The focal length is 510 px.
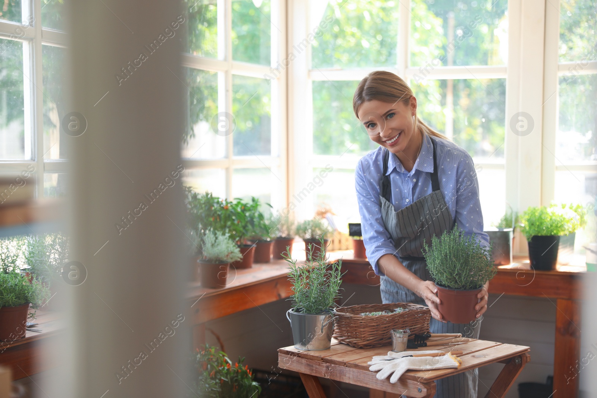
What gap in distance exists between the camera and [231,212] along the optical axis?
8.57 feet

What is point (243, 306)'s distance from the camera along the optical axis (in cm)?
235

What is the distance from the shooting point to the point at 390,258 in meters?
1.72

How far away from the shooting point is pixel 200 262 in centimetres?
223

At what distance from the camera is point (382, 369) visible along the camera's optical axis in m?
1.23

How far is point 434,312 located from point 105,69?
1313mm

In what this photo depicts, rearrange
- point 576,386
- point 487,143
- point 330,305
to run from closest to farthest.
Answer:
1. point 330,305
2. point 576,386
3. point 487,143

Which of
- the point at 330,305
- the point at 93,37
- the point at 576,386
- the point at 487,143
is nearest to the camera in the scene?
the point at 93,37

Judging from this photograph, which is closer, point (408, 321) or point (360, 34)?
point (408, 321)

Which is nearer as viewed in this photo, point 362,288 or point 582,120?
point 582,120

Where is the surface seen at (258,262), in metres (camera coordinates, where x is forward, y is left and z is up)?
(2.83, 0.22, -0.35)

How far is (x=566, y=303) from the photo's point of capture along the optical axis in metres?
2.45

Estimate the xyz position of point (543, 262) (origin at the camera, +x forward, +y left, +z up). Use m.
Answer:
(2.50, -1.21, -0.31)

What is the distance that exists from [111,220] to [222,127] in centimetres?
258

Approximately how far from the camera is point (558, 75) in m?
2.77

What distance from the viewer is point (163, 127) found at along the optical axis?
0.29 m

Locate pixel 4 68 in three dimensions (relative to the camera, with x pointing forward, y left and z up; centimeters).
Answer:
(138, 80, 35)

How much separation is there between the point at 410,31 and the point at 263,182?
129 cm

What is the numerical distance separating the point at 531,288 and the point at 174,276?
2558mm

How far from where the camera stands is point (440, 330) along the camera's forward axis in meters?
1.70

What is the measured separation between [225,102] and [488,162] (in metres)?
1.56

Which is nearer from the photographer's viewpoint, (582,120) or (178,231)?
(178,231)

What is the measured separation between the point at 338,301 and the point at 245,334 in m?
0.57
